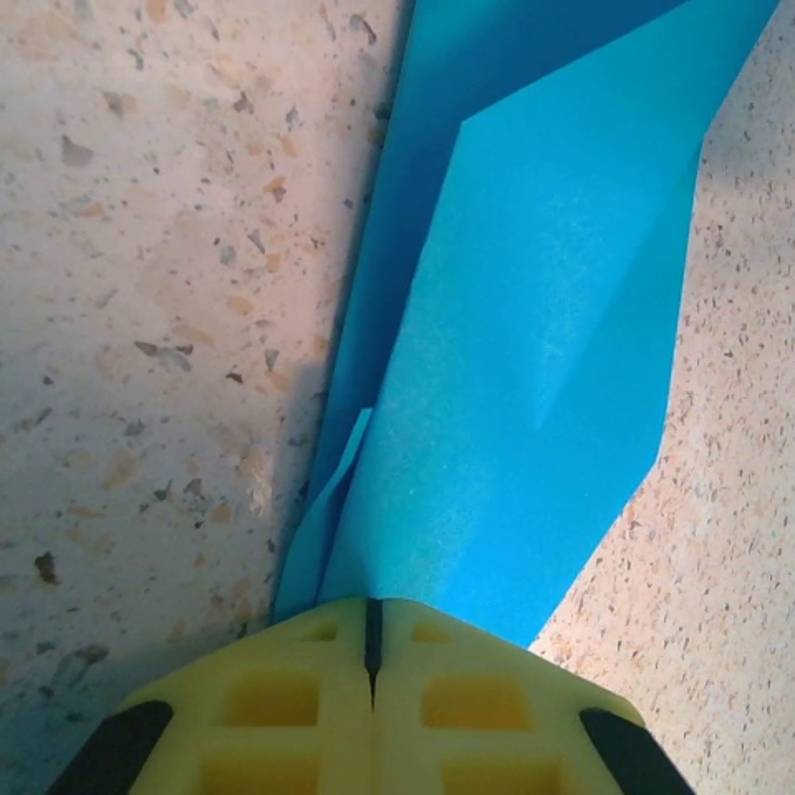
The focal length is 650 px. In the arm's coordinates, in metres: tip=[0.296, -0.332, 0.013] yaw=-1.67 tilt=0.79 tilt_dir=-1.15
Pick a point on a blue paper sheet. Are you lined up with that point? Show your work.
Blue paper sheet: pixel (534, 194)
Going straight down, the gripper lands at: (357, 623)
Error right in the image ≈ 0.020 m
Error up in the image ≈ 0.063 m
Image right, in the arm's axes = (cos(yaw), sin(yaw)) = (cos(-1.67), sin(-1.67)) = (-0.099, -0.995)
Image up, in the arm's axes = (-sin(yaw), cos(yaw)) = (0.995, -0.099)
Move = error right * image right + error up * image up = 0.020 * (-0.099, -0.995) + 0.063 * (0.995, -0.099) = (0.061, -0.026) m
New position = tip + move = (0.296, -0.332) + (0.061, -0.026) = (0.357, -0.358) m
Length of the move = sqrt(0.061^2 + (-0.026)^2) = 0.066 m
Lined up (within 0.02 m)? 0.066 >= 0.02, so no
